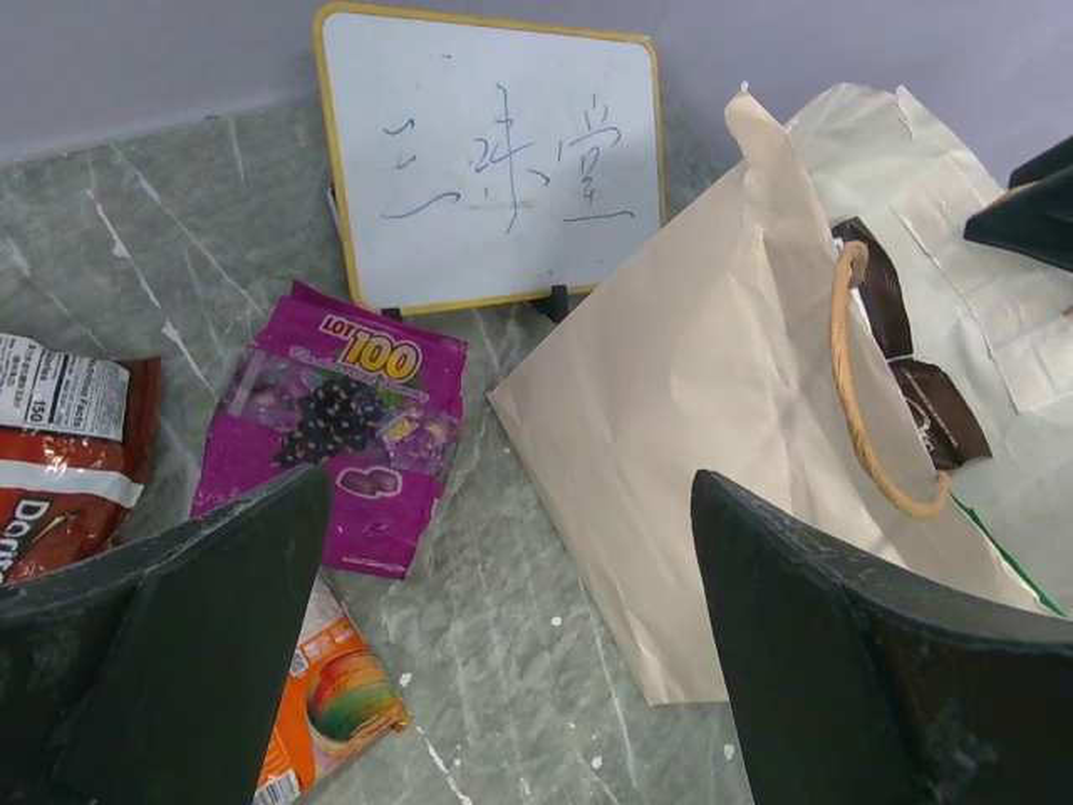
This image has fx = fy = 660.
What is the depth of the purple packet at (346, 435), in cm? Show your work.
Real size ≈ 14.3 cm
Endpoints: (225, 392), (446, 471)
Size in pixels = √((446 − 225)² + (471 − 392)²) = 235 px
Depth = focal length × real size / size in pixels = 660 × 14.3 / 235 = 40.2 cm
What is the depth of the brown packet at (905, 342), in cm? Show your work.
Real size ≈ 16.2 cm
Endpoints: (845, 221), (965, 461)
Size in pixels = √((965 − 845)² + (461 − 221)²) = 268 px
Depth = focal length × real size / size in pixels = 660 × 16.2 / 268 = 39.9 cm
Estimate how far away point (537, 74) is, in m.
0.525
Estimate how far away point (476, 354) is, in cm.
53.4
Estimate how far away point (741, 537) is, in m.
0.114
